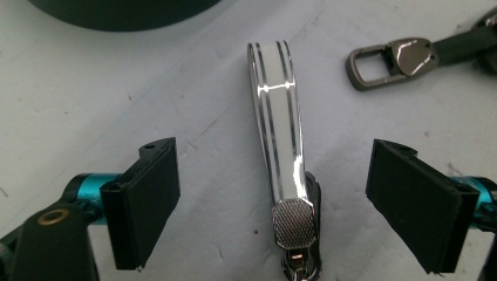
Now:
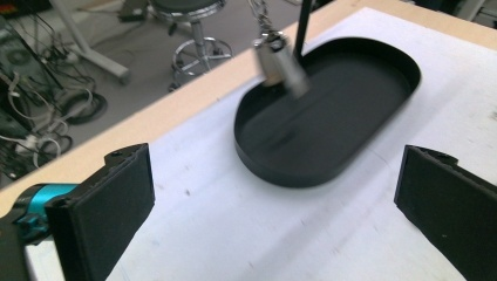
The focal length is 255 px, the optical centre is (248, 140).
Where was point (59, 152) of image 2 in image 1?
out of view
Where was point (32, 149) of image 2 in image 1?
out of view
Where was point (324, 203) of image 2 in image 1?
[180, 56]
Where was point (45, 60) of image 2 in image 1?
out of view
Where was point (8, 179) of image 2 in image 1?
out of view
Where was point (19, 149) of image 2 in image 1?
out of view
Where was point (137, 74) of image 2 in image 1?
out of view
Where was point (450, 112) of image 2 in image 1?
out of view
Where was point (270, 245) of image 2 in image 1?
[55, 148]
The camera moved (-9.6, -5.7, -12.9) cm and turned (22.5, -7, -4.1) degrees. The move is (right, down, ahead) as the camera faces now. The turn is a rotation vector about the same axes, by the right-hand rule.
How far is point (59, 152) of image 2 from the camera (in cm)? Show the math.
Same point in image 1: out of view, so can't triangulate
Estimated depth: about 109.0 cm
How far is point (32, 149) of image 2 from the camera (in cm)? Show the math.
Same point in image 1: out of view, so can't triangulate
Estimated depth: about 109.8 cm
